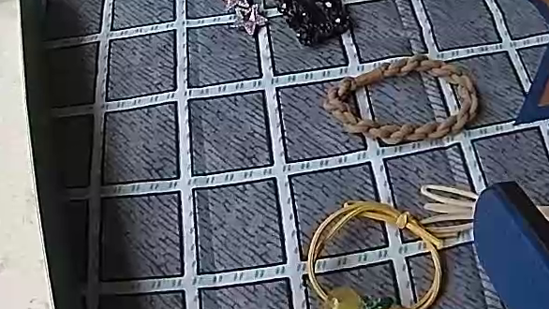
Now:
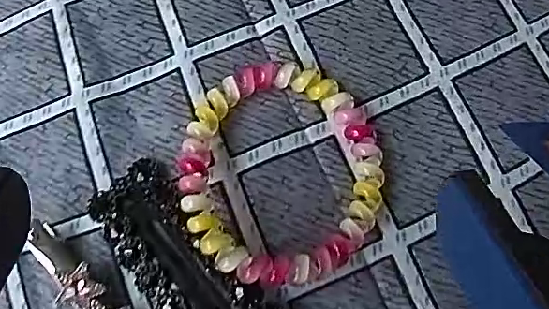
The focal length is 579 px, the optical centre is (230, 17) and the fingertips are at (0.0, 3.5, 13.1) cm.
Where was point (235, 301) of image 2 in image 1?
out of view
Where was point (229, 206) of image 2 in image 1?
out of view
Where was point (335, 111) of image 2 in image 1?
out of view
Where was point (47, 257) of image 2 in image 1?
out of view
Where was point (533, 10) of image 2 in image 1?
out of view
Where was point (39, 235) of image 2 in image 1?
out of view
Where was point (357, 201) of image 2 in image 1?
out of view
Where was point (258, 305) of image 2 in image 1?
out of view
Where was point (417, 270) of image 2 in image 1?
[422, 5]
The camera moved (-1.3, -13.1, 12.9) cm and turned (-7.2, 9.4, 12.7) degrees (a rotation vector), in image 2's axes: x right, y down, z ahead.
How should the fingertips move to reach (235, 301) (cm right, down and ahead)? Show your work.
Match in image 1: out of view, so can't triangulate
Depth by eye ≈ 14.9 cm
Right of the camera ≈ 0.1 cm
Down from the camera ≈ 8.0 cm
From the fingertips = (right, down, depth) - fingertips = (0.1, 8.0, 14.9) - (0.0, 3.5, 13.1) = (0.1, 4.5, 1.8) cm
Between the fingers? no
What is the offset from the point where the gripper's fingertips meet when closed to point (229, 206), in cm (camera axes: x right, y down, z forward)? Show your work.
Match in image 1: out of view, so can't triangulate
Depth by eye ≈ 17.1 cm
Right of the camera ≈ 0.0 cm
Down from the camera ≈ 5.8 cm
From the fingertips = (right, down, depth) - fingertips = (0.0, 5.8, 17.1) - (0.0, 3.5, 13.1) = (0.0, 2.3, 4.0) cm
Between the fingers? no
